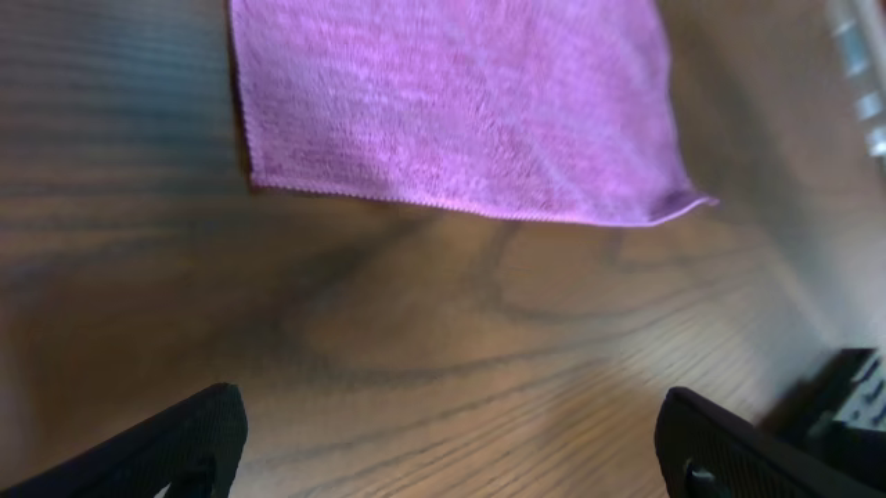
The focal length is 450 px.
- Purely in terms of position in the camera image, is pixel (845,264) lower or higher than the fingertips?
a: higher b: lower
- a
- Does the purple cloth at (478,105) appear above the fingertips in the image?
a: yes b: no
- a
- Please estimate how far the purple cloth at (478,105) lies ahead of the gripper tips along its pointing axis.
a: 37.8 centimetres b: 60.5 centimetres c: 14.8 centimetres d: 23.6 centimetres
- c
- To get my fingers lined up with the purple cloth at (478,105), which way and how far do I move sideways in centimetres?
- right by 1.6 centimetres
